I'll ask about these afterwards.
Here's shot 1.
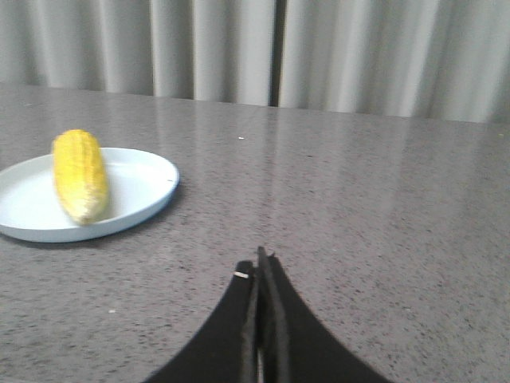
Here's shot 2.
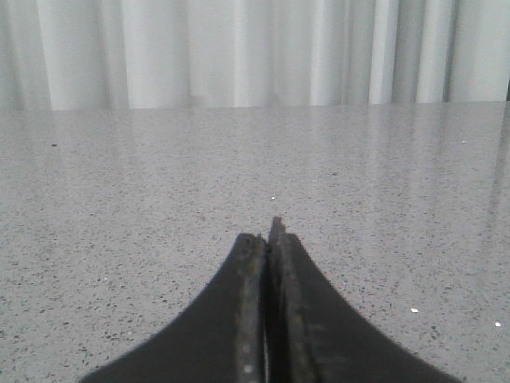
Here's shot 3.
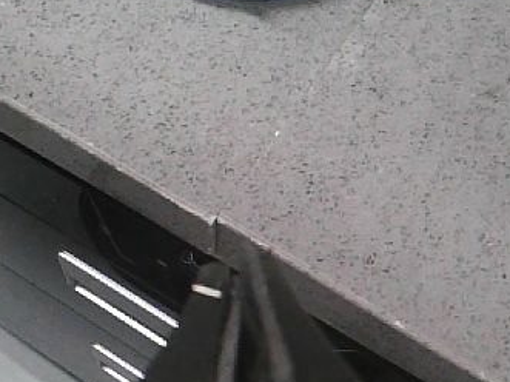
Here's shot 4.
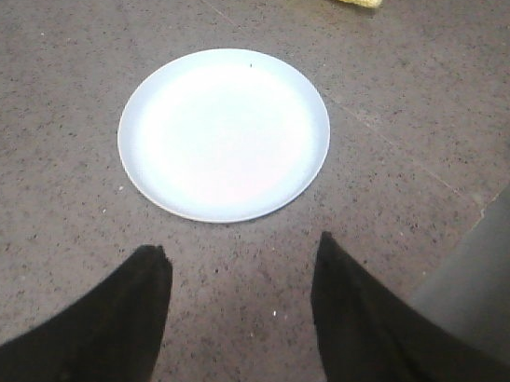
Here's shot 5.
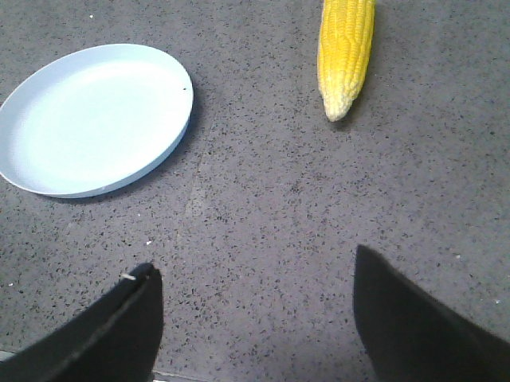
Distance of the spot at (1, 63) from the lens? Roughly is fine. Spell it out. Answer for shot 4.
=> four hundred fifty-nine millimetres
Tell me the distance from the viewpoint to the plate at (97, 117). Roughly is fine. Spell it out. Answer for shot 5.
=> three hundred seventy-eight millimetres
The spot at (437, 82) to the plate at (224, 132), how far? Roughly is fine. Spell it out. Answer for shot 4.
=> two hundred eleven millimetres
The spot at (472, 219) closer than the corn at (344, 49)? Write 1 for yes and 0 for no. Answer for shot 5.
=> 1
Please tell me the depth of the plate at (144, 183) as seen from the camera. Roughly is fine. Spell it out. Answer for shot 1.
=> four hundred forty millimetres
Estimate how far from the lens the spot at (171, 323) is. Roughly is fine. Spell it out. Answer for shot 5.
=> two hundred sixty-four millimetres
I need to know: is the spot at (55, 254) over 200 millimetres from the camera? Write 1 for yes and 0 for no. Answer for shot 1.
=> 1
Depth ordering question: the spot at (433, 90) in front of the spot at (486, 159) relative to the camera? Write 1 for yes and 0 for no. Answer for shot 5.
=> 0
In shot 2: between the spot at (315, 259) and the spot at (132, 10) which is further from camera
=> the spot at (132, 10)
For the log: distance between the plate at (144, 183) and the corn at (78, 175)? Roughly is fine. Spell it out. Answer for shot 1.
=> ninety-four millimetres
